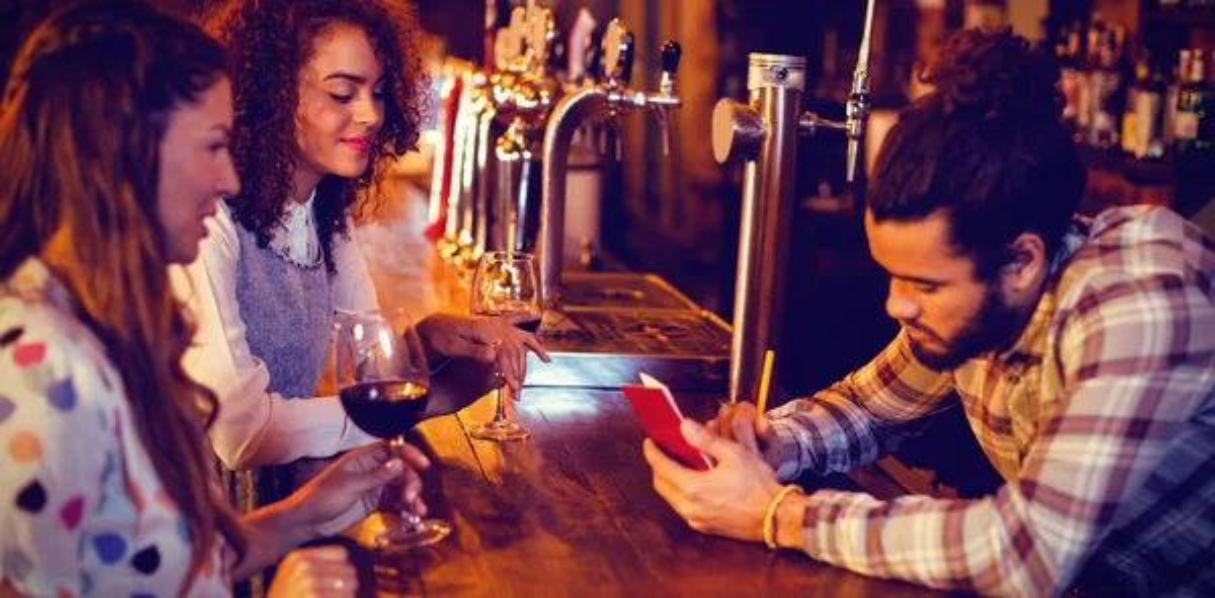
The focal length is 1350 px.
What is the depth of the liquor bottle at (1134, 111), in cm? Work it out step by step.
Opposite edges: (1143, 52), (1137, 157)
Actual size ≈ 35.4 cm
Size in pixels = √((1143 - 1137)² + (157 - 52)²) = 105 px
Depth = focal length · actual size / size in pixels = 1350 · 35.4 / 105 = 455.1 cm
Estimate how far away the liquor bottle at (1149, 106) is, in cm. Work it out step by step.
Opposite edges: (1149, 66), (1148, 158)
Actual size ≈ 29.8 cm
Size in pixels = √((1149 - 1148)² + (158 - 66)²) = 92 px
Depth = focal length · actual size / size in pixels = 1350 · 29.8 / 92 = 437.3 cm
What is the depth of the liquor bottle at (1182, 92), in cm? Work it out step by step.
Opposite edges: (1189, 48), (1181, 147)
Actual size ≈ 31.6 cm
Size in pixels = √((1189 - 1181)² + (147 - 48)²) = 99 px
Depth = focal length · actual size / size in pixels = 1350 · 31.6 / 99 = 430.9 cm
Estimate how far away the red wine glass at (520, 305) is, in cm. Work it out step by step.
Opposite edges: (508, 249), (507, 440)
Actual size ≈ 29.2 cm
Size in pixels = √((508 - 507)² + (440 - 249)²) = 191 px
Depth = focal length · actual size / size in pixels = 1350 · 29.2 / 191 = 206.4 cm
